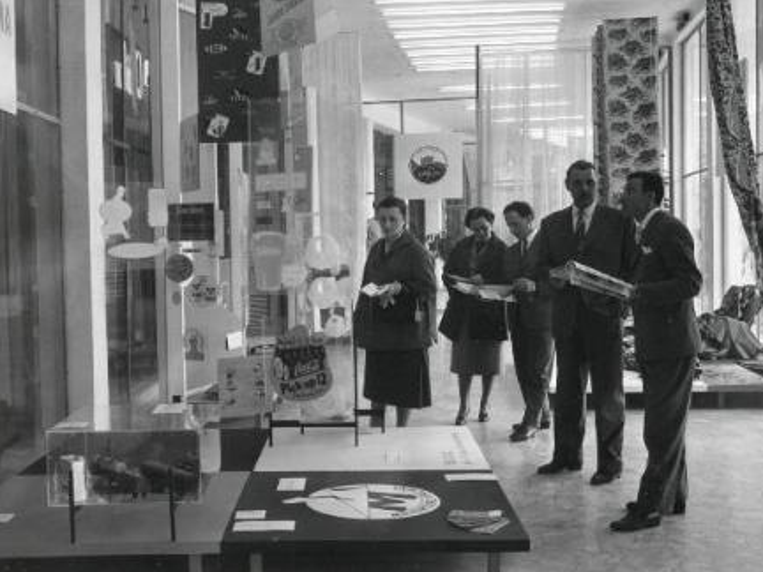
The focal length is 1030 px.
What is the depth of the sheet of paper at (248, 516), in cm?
406.2
